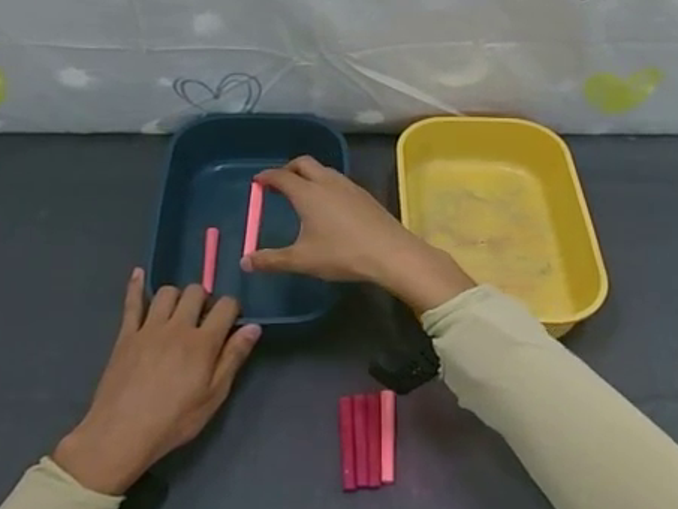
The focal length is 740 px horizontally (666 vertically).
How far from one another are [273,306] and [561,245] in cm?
26.7

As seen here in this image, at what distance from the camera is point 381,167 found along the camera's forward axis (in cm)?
72.4

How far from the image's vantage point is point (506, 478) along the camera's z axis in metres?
0.566

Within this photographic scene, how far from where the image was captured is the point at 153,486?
0.552 metres

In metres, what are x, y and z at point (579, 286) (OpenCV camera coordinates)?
(0.206, 0.029, 0.636)

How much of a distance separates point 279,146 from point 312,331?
0.694 feet

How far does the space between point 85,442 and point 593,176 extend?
54.6 centimetres

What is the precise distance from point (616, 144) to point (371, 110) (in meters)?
0.282

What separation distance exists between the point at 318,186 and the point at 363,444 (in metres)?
0.214

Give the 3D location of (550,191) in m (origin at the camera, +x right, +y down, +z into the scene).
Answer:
(0.203, -0.067, 0.700)

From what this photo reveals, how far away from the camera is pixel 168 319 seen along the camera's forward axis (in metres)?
0.552

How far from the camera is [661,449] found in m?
0.418

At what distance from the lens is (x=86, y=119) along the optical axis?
0.725 meters

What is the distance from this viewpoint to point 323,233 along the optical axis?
0.526 metres

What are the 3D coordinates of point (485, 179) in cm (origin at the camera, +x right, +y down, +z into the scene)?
(14.6, -8.3, 72.4)

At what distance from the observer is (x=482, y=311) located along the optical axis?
0.456 metres

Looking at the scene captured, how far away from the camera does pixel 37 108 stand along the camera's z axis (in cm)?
70.3
